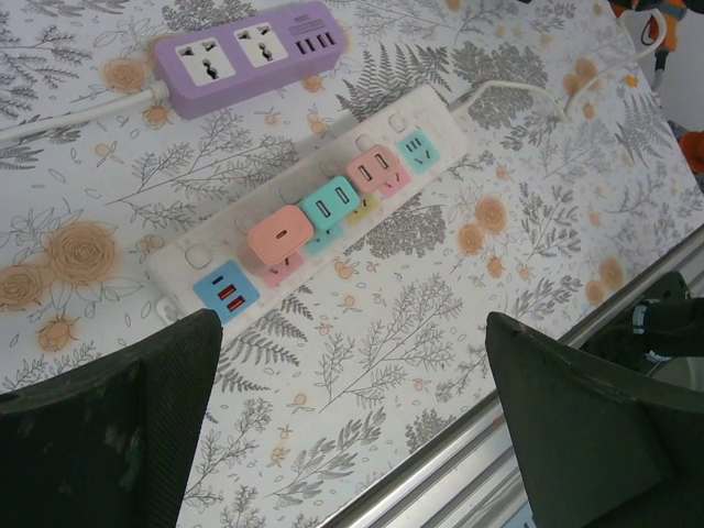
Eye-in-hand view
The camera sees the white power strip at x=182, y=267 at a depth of twenty-nine centimetres.
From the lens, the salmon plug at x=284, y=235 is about twenty-eight centimetres away.
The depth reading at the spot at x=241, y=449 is thirty-one centimetres.
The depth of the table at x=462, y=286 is forty-one centimetres.
